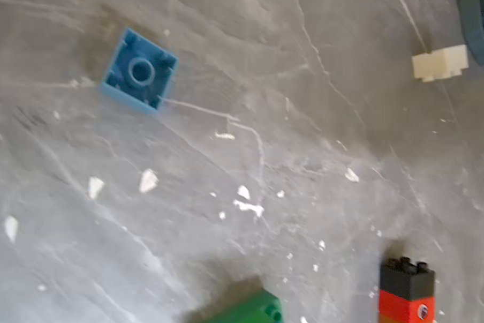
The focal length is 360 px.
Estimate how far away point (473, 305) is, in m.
0.39
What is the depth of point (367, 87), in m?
0.30
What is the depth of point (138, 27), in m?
0.21
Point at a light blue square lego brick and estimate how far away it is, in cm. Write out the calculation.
Location: (137, 79)
Opposite edges: (111, 59), (169, 85)
Size in pixels = √((169 − 111)² + (85 − 59)²) = 64 px
True size ≈ 3.2 cm
Depth = focal length × true size / size in pixels = 360 × 3.2 / 64 = 18.0 cm
